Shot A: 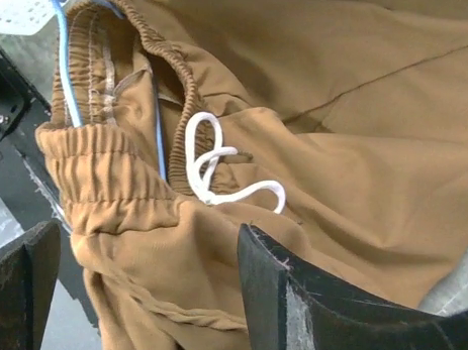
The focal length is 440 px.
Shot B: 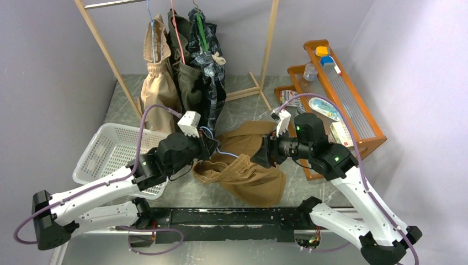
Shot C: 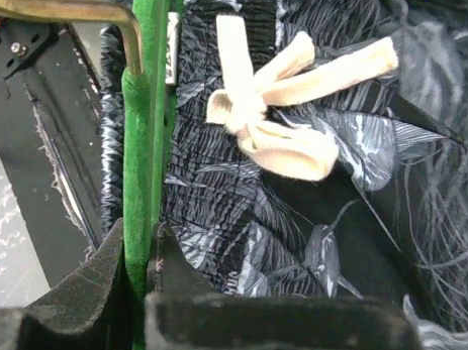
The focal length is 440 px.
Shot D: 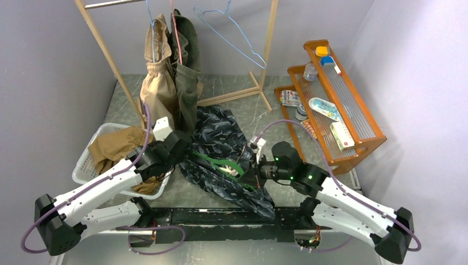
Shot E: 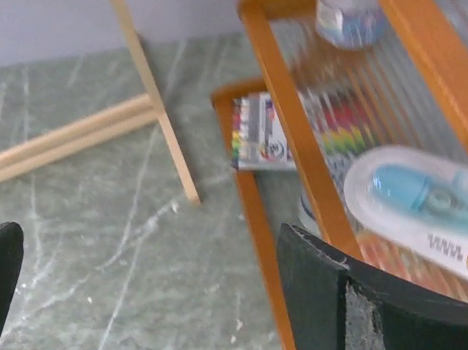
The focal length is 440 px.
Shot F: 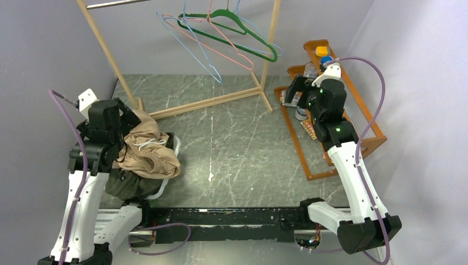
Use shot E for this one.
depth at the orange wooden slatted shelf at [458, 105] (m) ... 0.209
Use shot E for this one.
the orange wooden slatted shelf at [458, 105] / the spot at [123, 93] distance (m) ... 0.459
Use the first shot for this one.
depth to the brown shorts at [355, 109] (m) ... 0.357
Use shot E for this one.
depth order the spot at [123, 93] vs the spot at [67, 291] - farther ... spot at [123, 93]
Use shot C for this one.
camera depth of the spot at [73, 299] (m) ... 0.076
